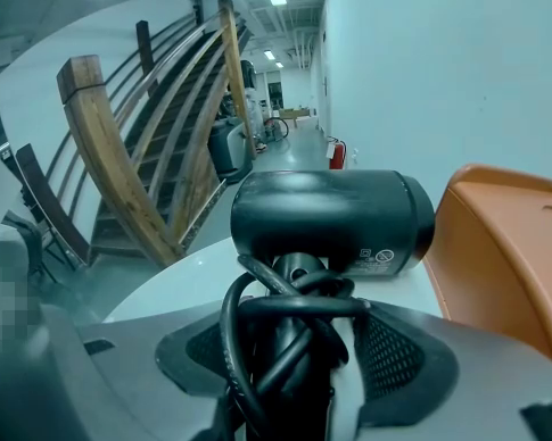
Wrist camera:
[request] Quick one: depth of the spot at 375,76? Report lengths in m. Just the number.
[reply] 0.617
[request] Quick one: depth of the spot at 450,114? Report lengths in m. Just the number.
[reply] 0.247
[request] Quick one: depth of the spot at 271,121? Report lengths in m. Just the number.
[reply] 3.193
[request] Quick one: depth of the spot at 370,143? Report lengths in m. Just the number.
[reply] 0.838
[request] Quick one: depth of the spot at 255,130? Report lengths in m. Just the number.
[reply] 2.670
[request] Quick one: depth of the spot at 238,222? Report lengths in m. Just the number.
[reply] 0.105
[request] How far into the scene is the spot at 206,149, counting from the camera? Report lengths in m. Just the number.
[reply] 1.617
